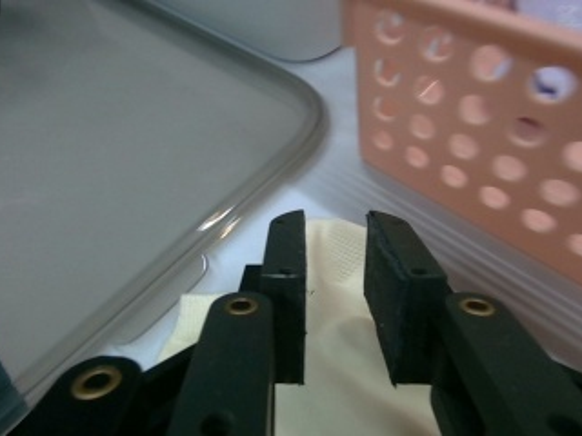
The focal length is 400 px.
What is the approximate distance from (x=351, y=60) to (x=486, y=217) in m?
0.118

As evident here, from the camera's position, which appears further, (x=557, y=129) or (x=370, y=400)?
(x=370, y=400)

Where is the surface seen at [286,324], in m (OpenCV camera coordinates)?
(-0.001, 0.021, 0.076)

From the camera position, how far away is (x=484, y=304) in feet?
0.228

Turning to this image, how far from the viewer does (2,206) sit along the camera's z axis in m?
0.180

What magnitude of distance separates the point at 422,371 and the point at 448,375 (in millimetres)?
10

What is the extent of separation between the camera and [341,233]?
138 millimetres

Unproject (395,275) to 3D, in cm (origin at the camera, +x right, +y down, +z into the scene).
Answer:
(2.1, 1.1, 7.8)

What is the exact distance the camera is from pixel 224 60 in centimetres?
22.3

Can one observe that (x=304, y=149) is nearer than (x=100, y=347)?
No

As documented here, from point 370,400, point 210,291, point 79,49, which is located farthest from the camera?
point 79,49

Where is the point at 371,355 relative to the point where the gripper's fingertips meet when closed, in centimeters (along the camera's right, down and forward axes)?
(1.4, 3.6, 1.5)

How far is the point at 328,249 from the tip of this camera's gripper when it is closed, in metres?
0.024

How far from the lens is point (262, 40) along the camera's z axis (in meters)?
0.211

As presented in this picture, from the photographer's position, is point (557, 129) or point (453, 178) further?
point (453, 178)

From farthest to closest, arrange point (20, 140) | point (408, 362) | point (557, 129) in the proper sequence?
point (20, 140) → point (557, 129) → point (408, 362)

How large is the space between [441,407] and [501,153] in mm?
79

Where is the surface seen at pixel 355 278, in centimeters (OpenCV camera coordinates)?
(2.2, 2.0, 13.1)

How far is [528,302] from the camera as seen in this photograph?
0.131 metres

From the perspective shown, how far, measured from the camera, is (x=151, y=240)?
16.1 centimetres

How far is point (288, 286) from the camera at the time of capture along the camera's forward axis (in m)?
0.075

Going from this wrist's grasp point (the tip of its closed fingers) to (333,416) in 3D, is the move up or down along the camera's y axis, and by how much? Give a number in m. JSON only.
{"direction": "down", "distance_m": 0.052}

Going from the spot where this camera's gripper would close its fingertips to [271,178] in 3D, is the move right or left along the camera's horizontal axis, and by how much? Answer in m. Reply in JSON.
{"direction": "left", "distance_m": 0.020}

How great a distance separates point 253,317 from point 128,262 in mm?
106

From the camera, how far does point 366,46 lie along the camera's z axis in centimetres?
12.2

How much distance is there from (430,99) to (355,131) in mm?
65

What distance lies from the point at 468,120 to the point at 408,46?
28mm
